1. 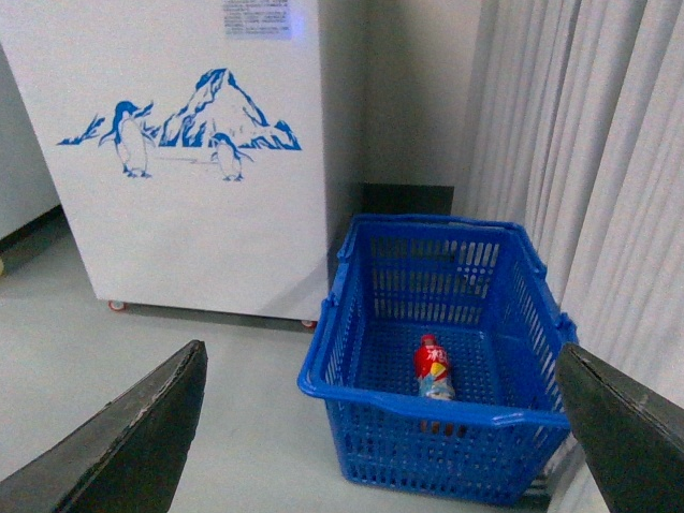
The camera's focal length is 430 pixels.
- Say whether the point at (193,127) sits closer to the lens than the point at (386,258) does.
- Yep
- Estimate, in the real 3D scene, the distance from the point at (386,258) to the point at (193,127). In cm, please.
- Approx. 41.4 centimetres
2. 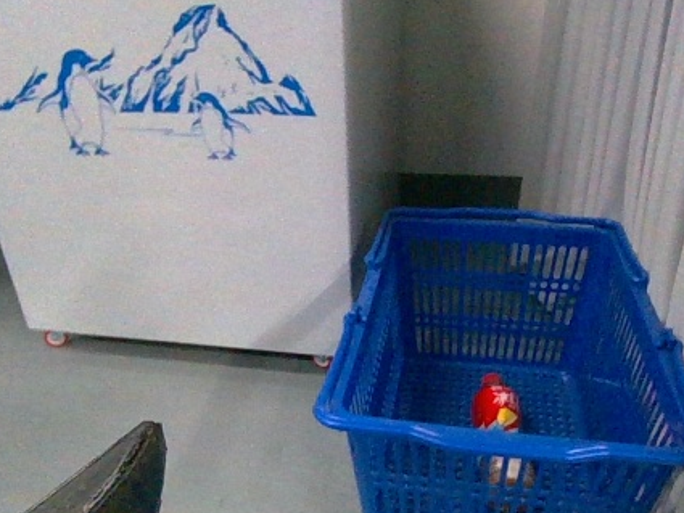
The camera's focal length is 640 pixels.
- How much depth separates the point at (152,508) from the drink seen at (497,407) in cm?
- Approx. 69.6 centimetres
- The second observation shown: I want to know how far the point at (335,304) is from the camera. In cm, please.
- Approx. 86.9 centimetres
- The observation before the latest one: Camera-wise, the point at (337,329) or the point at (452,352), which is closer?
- The point at (337,329)
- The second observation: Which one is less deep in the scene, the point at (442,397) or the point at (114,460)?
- The point at (114,460)
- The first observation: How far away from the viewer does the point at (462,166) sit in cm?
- Approx. 117.8 centimetres
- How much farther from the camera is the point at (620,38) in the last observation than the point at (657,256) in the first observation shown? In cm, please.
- 39.7 centimetres
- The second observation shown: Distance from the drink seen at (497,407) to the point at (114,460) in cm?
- Approx. 75.7 centimetres
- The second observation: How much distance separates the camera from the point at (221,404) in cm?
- Approx. 87.4 centimetres
